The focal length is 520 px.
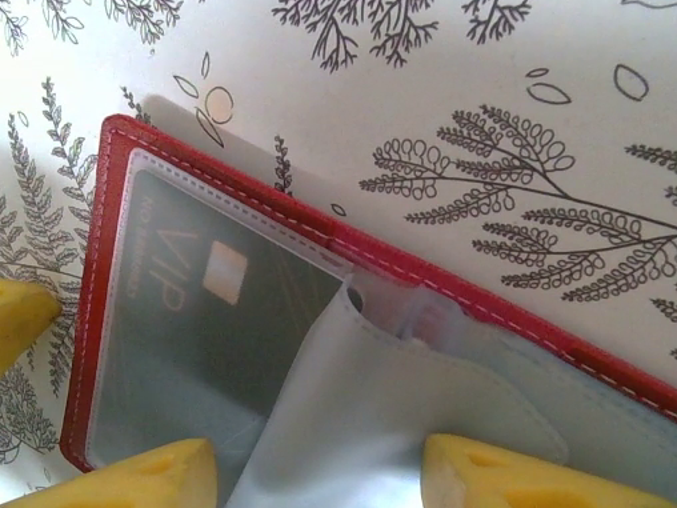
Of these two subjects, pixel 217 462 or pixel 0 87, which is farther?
pixel 0 87

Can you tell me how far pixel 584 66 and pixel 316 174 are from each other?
0.153 feet

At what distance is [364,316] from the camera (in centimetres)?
8.5

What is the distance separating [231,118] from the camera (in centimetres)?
10.4

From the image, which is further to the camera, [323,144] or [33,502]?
[323,144]

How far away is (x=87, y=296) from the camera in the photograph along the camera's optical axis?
0.127m

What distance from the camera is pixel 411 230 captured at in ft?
0.301

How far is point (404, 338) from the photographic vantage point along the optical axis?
0.278 feet

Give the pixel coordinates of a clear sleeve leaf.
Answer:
[336,396]

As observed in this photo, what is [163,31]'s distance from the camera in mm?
108

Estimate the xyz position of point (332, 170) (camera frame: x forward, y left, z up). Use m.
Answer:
(0.096, 0.001, 0.015)

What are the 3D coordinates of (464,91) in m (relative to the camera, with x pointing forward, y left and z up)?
(0.083, -0.020, 0.026)

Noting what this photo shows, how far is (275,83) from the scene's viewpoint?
0.322 ft

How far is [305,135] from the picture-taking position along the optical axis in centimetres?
9.7

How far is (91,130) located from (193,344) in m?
0.059

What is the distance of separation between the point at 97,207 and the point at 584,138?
0.101 meters

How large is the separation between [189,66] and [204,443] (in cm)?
7.4

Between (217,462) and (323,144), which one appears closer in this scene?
(323,144)
